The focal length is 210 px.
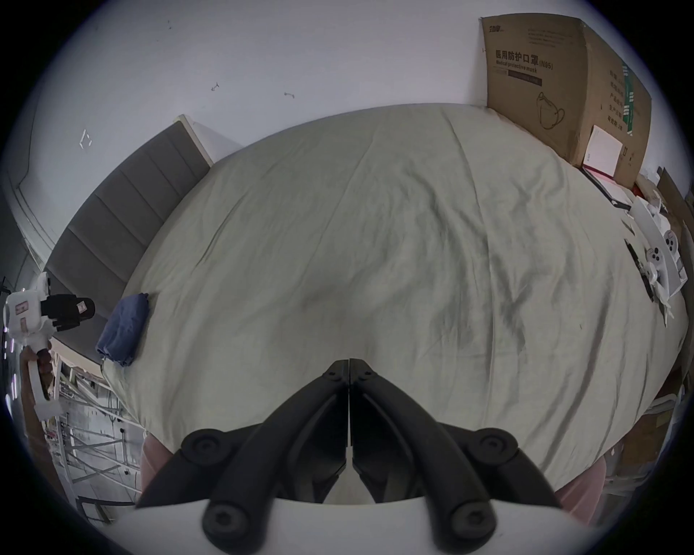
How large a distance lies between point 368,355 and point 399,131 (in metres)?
0.562

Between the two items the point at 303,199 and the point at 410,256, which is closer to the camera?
the point at 410,256

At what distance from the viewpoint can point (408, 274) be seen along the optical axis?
0.220m

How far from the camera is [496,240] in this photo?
0.213 metres

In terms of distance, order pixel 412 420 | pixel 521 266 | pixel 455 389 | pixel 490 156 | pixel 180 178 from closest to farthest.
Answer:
pixel 412 420, pixel 455 389, pixel 521 266, pixel 490 156, pixel 180 178

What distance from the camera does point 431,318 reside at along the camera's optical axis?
188 mm

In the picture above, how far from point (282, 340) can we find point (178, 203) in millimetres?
949

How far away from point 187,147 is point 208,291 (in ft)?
3.304

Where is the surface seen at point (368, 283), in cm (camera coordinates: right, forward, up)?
(2.4, 22.7, -0.7)

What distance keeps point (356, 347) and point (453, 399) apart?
0.103 meters

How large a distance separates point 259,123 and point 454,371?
1.178 meters

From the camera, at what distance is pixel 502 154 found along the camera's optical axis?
31.9 cm

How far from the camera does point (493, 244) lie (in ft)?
0.695

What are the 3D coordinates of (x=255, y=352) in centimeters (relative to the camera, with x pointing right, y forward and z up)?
(-10.6, 21.3, -8.6)

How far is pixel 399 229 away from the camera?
259 millimetres

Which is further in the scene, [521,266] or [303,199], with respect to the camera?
[303,199]

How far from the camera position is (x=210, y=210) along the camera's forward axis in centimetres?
47.2

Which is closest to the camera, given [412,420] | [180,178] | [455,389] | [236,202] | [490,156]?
[412,420]

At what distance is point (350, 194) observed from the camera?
328mm

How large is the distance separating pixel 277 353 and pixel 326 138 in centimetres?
61.3

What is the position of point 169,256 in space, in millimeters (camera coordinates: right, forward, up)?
(-472, 411, 57)

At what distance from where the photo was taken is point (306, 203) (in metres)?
0.344
